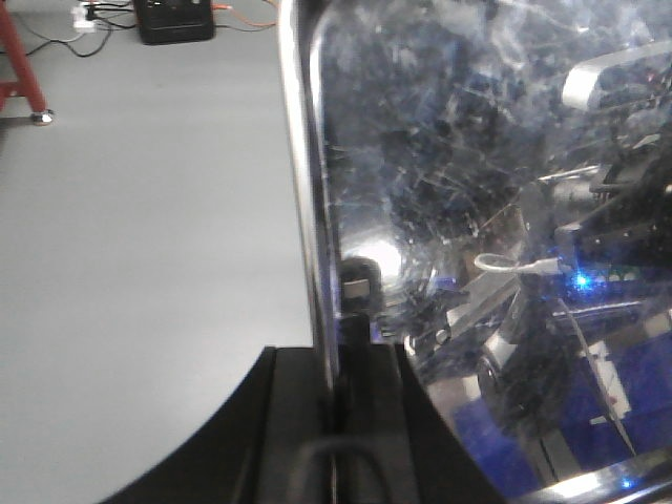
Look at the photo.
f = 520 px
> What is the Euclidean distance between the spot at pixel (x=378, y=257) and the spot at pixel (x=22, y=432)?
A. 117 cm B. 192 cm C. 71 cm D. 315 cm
A.
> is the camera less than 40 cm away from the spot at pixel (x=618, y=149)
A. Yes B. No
A.
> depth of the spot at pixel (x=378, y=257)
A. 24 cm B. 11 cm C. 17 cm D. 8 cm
C.
